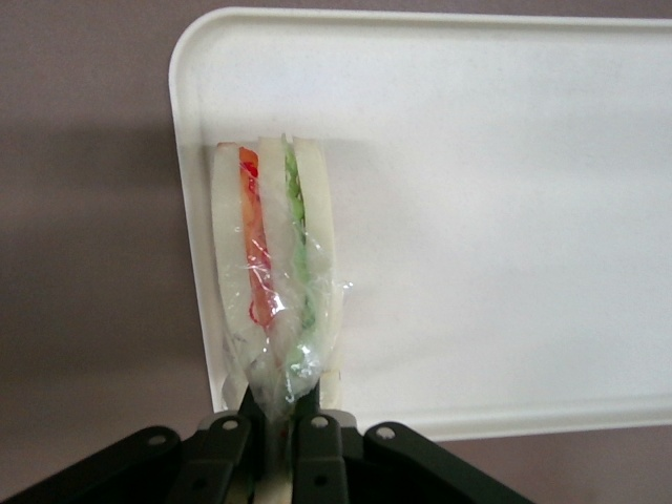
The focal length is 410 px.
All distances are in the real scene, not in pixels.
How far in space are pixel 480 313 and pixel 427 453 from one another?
0.183 metres

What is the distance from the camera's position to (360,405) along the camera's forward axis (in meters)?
0.289

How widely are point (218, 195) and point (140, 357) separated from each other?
0.162 m

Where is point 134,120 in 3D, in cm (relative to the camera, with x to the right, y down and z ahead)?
(-10.6, -7.1, 21.0)

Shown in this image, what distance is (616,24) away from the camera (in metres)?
0.212

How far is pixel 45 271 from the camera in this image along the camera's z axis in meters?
0.235

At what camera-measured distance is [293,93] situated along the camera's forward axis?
0.688 ft

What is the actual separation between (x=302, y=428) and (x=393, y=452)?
0.089 ft

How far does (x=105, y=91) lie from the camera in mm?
204

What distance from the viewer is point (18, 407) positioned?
0.879 feet

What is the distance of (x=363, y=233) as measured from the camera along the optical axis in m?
0.242

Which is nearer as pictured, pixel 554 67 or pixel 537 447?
pixel 554 67

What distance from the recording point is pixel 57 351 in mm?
255

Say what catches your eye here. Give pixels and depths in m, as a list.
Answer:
- sandwich [272, 275]: 0.145 m
- tray [504, 210]: 0.245 m

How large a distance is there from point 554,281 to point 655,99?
0.387 ft

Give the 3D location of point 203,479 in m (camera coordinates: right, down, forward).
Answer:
(-0.029, 0.047, 0.085)

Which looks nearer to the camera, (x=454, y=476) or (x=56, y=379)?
(x=454, y=476)
